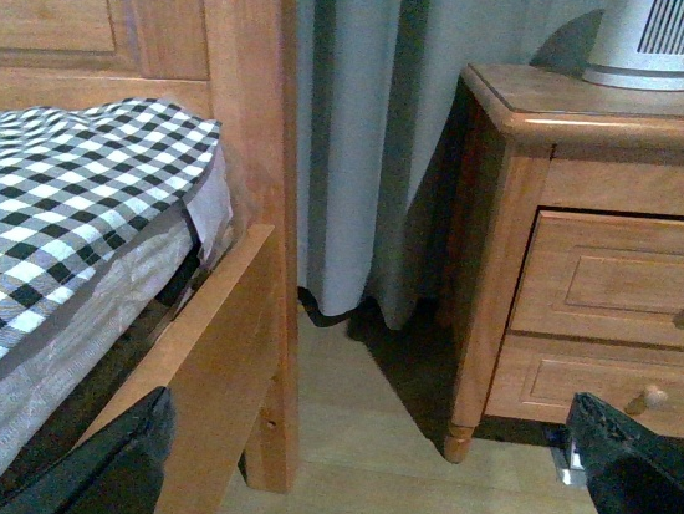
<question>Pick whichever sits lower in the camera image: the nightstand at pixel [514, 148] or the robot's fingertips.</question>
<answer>The robot's fingertips.</answer>
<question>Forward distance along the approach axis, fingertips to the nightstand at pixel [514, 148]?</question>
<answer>379 millimeters.</answer>
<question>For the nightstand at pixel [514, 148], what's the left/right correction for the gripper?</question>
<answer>162 millimeters right.</answer>
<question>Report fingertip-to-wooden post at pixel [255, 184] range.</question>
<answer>358 millimeters.</answer>
